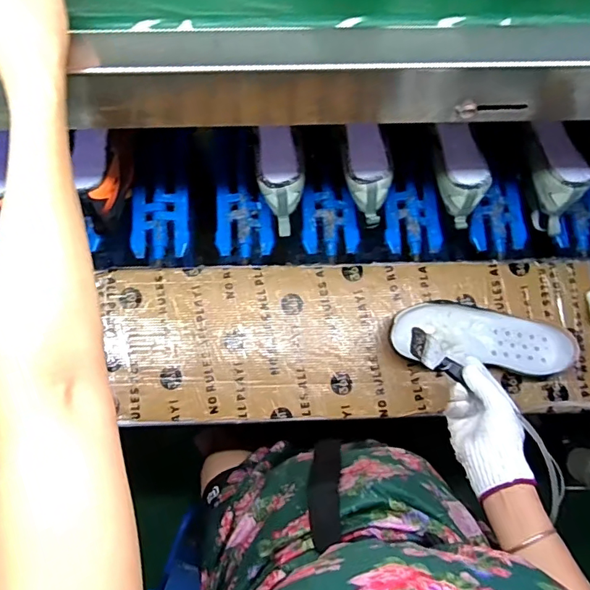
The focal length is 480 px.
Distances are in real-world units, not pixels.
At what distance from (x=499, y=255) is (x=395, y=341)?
26.4 centimetres

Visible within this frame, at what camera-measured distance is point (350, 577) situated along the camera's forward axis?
0.269m

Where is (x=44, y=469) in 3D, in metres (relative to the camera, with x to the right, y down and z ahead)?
(-0.132, 0.093, 0.248)

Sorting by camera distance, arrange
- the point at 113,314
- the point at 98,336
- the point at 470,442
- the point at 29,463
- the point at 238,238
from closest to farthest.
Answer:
the point at 29,463
the point at 98,336
the point at 470,442
the point at 113,314
the point at 238,238

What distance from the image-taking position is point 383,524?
443 mm

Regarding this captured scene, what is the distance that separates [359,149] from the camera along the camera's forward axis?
2.436 ft

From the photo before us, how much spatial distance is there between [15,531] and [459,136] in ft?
2.399

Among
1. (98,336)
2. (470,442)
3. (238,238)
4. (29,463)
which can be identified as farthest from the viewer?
(238,238)

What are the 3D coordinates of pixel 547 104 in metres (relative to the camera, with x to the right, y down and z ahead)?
(0.387, -0.290, 0.764)

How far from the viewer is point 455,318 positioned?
718mm

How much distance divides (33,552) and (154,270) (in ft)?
1.750

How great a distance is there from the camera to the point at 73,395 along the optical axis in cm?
28.2

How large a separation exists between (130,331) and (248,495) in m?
0.288

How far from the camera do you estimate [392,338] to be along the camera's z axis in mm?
676

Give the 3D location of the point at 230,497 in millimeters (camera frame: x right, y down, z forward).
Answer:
(-88, 275, 643)

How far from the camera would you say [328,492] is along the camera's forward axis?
507 millimetres

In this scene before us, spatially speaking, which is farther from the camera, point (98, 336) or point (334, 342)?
point (334, 342)

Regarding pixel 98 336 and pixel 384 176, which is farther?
pixel 384 176

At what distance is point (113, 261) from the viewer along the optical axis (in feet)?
3.142

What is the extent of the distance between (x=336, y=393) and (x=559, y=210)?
16.89 inches

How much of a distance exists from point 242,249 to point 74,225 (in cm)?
45.1

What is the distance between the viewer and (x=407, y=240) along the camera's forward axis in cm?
80.2

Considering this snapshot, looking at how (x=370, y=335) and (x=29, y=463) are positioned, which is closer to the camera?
(x=29, y=463)
